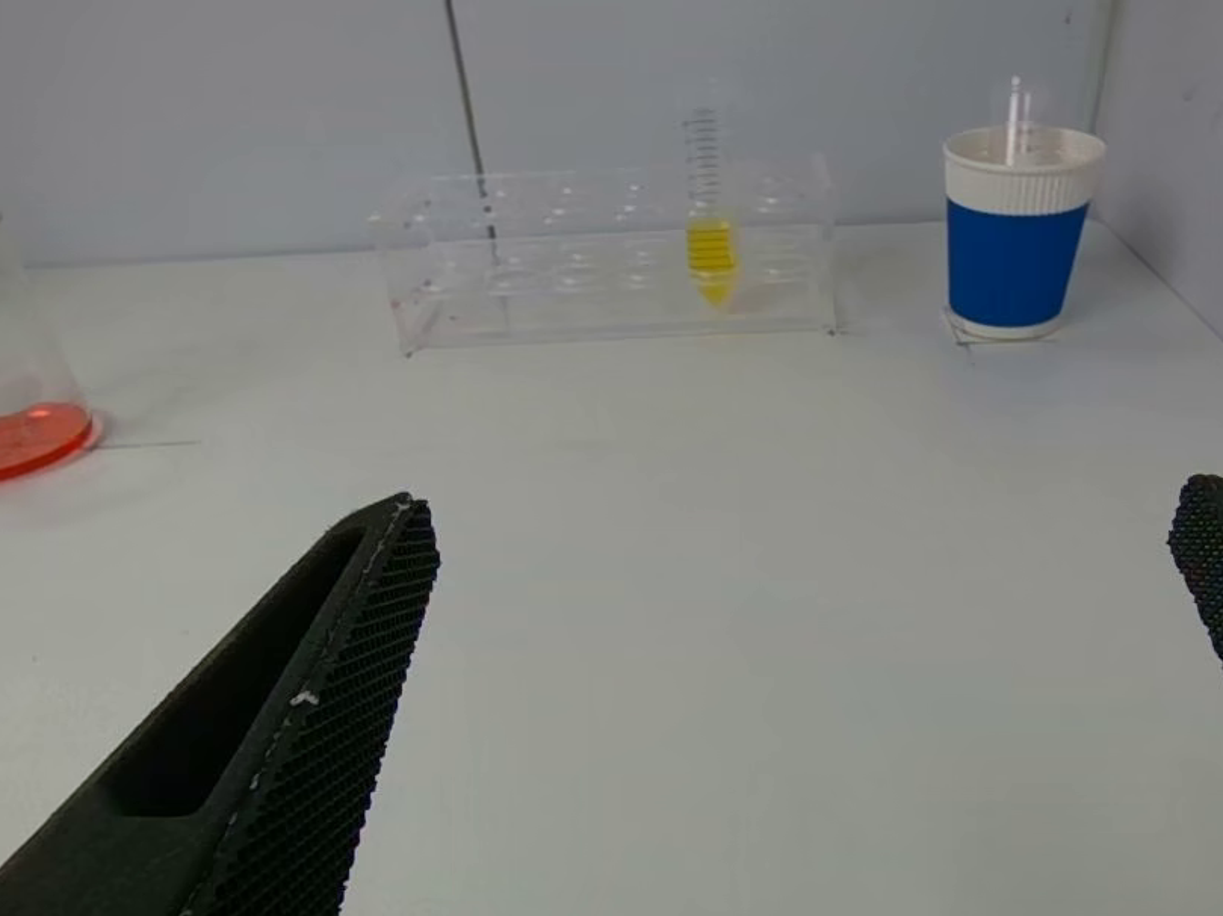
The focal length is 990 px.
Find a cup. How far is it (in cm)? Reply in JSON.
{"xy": [1019, 183], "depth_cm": 45.5}
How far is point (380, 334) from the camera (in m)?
0.555
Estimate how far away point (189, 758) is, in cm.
8.8
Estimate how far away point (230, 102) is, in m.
0.619
